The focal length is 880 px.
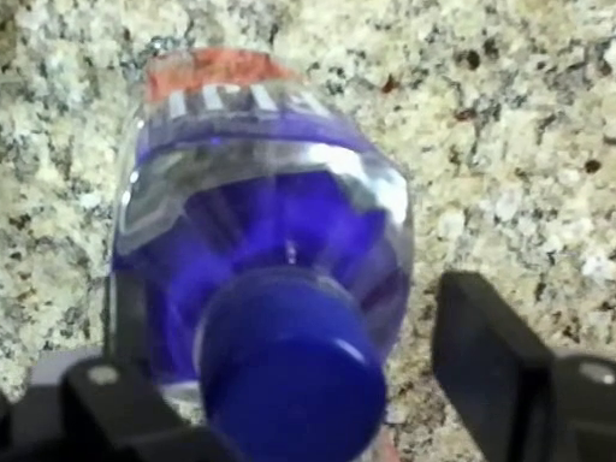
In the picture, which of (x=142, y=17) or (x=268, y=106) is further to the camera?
(x=142, y=17)

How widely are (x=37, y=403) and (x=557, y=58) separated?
248 mm

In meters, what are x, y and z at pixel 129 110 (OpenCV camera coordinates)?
(-0.062, -0.042, 0.300)

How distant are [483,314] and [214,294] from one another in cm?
4.5

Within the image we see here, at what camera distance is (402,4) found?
30.5 cm

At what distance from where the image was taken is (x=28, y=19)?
11.20 inches

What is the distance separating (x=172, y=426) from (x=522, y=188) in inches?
9.79

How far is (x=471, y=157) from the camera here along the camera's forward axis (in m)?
0.33

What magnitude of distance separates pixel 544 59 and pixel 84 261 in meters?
0.17

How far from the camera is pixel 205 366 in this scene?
143mm

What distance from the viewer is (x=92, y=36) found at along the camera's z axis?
0.29 m

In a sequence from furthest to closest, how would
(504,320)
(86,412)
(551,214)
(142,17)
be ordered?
(551,214), (142,17), (504,320), (86,412)

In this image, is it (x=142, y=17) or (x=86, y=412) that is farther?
(x=142, y=17)

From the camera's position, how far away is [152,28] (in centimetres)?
29.3

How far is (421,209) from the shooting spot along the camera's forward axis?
1.087 ft

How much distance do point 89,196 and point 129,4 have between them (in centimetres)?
6.9

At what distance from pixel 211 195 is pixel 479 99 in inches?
6.93

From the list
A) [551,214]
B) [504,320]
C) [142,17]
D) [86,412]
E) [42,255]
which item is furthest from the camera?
[551,214]

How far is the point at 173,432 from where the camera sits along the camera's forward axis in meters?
0.10

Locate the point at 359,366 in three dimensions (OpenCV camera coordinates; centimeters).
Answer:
(0.7, 2.1, 13.8)

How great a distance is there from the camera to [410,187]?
1.075ft

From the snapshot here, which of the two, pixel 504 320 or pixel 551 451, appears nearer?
pixel 551 451

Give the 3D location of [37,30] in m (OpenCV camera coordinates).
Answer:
(-0.090, -0.068, 0.286)
